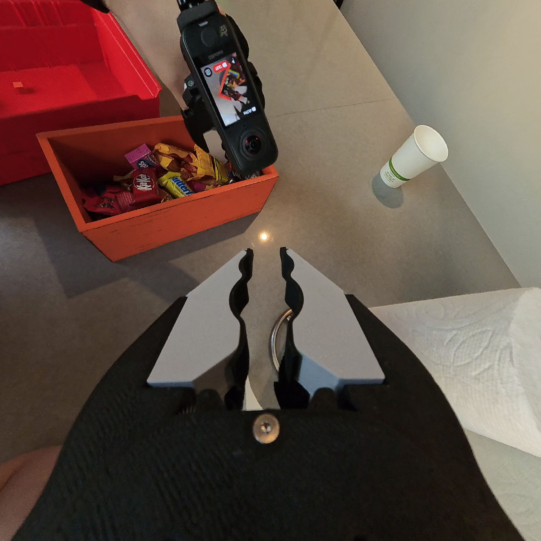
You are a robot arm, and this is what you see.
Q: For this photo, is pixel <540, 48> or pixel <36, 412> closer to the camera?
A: pixel <36, 412>
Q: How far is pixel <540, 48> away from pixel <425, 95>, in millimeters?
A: 582
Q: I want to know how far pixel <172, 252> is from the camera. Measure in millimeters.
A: 355
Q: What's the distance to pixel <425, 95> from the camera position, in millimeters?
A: 1728
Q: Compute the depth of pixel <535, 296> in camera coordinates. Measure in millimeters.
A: 114
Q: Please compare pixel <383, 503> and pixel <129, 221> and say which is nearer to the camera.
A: pixel <383, 503>
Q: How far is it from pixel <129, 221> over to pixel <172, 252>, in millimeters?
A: 102
